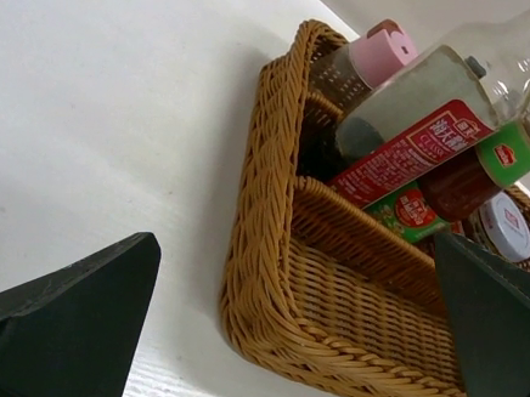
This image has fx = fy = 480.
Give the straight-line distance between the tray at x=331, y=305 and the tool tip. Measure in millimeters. Close to 196 mm.
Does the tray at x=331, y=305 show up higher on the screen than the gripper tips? No.
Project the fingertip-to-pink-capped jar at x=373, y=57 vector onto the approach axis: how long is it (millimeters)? About 218 mm along the axis.
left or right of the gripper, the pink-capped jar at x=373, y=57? I'd say right.
